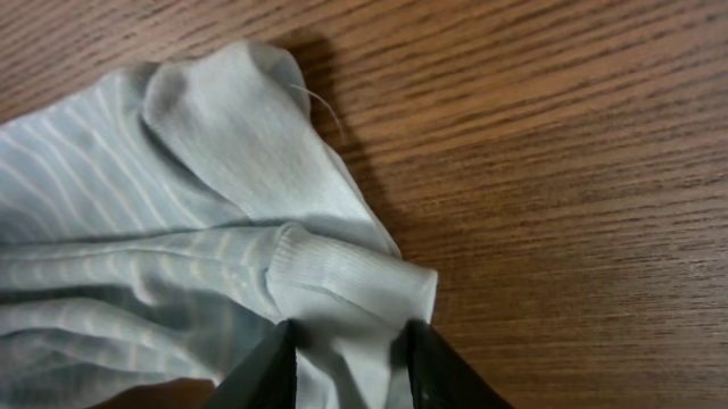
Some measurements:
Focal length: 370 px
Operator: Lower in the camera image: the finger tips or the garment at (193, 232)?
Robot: the finger tips
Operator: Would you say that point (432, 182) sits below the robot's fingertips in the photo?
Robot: no
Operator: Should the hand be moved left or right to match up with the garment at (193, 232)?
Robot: left
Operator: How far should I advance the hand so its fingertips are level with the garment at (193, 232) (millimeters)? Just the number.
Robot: 21
